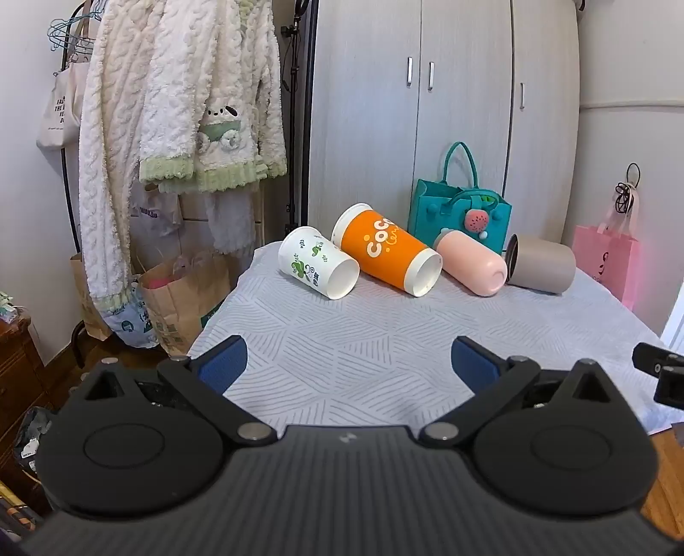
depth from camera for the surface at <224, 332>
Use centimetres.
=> 28.9 centimetres
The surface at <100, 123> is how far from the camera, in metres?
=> 0.549 metres
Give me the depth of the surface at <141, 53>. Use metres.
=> 0.559 metres
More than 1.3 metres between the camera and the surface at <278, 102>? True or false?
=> false
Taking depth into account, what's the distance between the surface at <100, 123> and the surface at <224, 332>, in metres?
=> 0.682 metres
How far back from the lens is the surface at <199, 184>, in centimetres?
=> 64.7 centimetres
